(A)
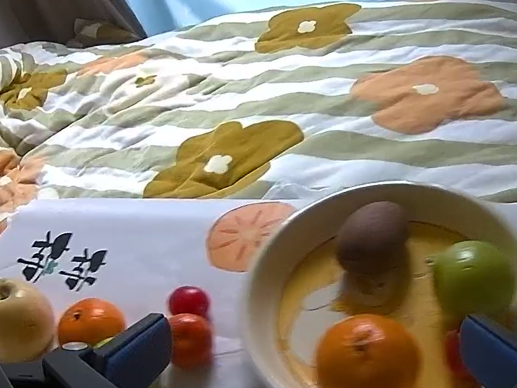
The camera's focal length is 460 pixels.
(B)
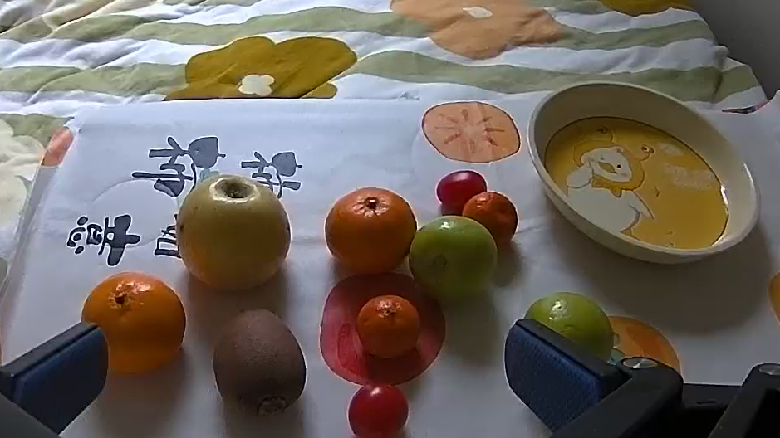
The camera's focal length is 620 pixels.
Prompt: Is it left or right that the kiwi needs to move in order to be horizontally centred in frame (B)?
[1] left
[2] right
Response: 2

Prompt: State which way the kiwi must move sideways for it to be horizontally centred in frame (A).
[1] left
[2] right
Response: 1

